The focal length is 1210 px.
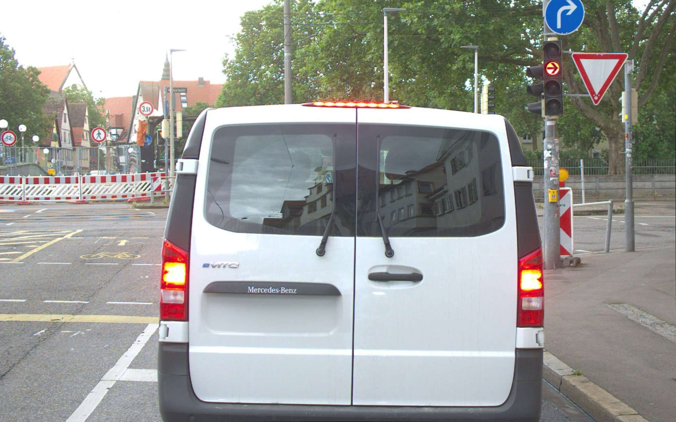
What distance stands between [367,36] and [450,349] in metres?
43.5

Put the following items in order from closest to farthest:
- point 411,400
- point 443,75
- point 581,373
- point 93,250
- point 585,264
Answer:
point 411,400 < point 581,373 < point 585,264 < point 93,250 < point 443,75

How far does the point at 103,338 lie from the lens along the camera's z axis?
1087 centimetres

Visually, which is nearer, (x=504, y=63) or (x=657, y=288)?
(x=657, y=288)

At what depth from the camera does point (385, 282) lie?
5.48m

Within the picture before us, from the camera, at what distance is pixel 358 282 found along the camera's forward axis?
547cm

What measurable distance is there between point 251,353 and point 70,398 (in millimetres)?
3160

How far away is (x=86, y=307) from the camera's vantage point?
1303cm

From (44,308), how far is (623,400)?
7031 mm

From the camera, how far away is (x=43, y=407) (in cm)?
798

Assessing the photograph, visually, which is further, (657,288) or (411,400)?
(657,288)

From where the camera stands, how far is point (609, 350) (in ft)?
32.8

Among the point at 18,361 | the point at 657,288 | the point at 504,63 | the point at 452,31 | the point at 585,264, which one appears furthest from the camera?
the point at 504,63

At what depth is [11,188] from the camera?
46.1m

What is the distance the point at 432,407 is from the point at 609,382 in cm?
341

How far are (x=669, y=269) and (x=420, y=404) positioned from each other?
12.4 metres

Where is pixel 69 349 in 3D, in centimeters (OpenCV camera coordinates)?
(-227, 121, 1027)

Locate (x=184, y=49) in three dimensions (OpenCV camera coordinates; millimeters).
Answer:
(-5050, -5235, 40338)

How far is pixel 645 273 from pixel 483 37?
25.7m

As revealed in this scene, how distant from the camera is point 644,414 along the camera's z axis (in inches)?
293

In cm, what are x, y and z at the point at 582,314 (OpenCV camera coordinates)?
(254, 111, 1247)

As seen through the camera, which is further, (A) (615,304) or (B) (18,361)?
(A) (615,304)

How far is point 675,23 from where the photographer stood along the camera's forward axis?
46.4 metres
